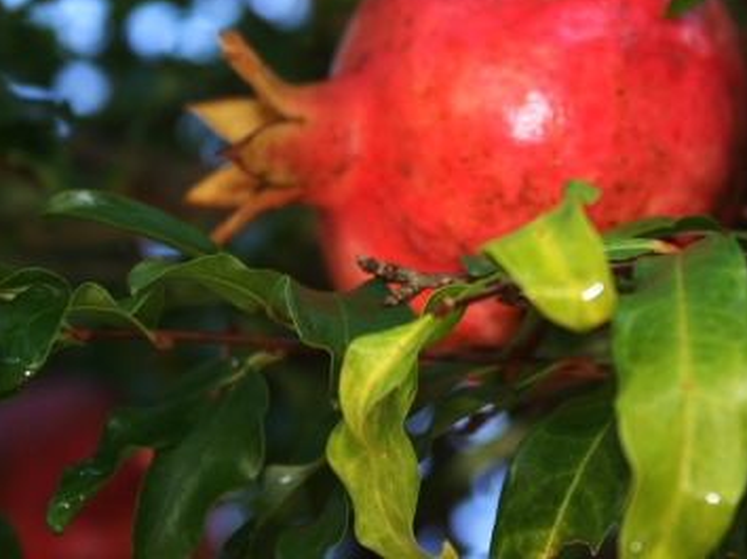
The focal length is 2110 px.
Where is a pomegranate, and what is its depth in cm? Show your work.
Pixel: (496, 100)
Edge pixels: (188, 197), (737, 32)
Size in pixels = √((737 − 188)² + (197 − 32)²) = 573 px
Real size ≈ 12.4 cm
Depth = focal length × real size ÷ size in pixels = 2110 × 12.4 ÷ 573 = 45.7 cm
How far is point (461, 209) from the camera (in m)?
0.45
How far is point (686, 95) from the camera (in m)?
0.46
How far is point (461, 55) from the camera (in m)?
0.45
